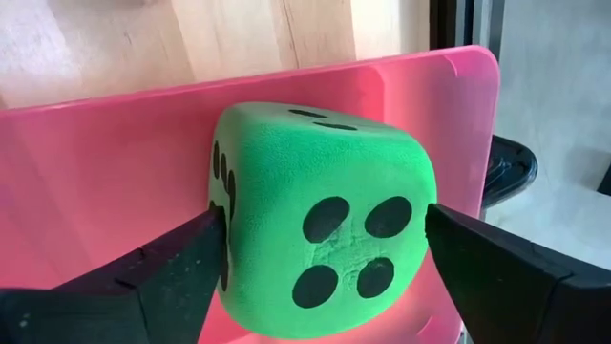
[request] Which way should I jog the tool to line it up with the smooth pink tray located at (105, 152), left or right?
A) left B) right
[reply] A
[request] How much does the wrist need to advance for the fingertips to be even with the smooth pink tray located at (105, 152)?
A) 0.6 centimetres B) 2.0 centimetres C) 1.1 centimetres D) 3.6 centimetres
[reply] D
